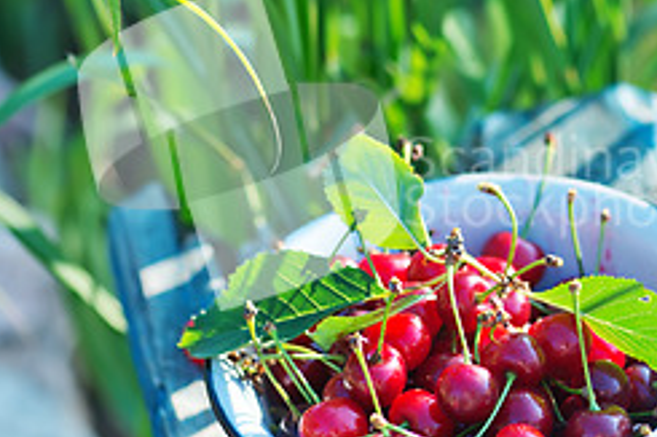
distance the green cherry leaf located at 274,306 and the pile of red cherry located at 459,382 Roughly 0.065 m.
